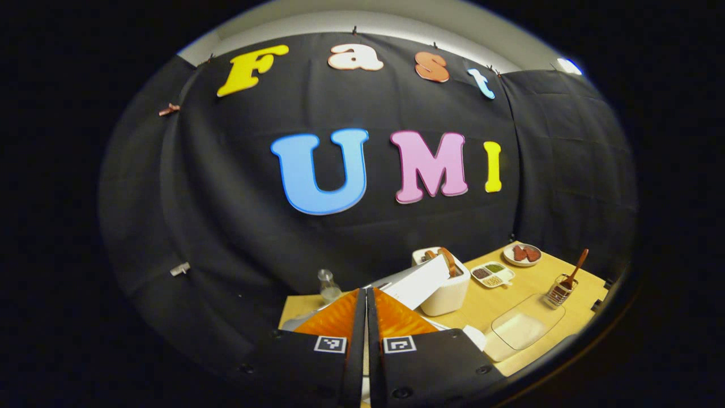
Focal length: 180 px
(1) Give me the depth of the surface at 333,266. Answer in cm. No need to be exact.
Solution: approximately 64 cm
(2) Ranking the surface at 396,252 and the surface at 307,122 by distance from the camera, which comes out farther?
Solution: the surface at 396,252
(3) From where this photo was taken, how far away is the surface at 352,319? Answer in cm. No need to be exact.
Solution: approximately 9 cm
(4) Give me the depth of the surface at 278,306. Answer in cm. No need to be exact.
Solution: approximately 61 cm
